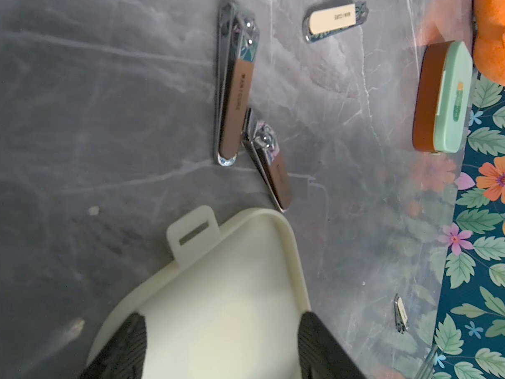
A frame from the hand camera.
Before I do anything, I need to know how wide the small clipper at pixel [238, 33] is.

roughly 13 millimetres

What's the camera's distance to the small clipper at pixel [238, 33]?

roughly 107 millimetres

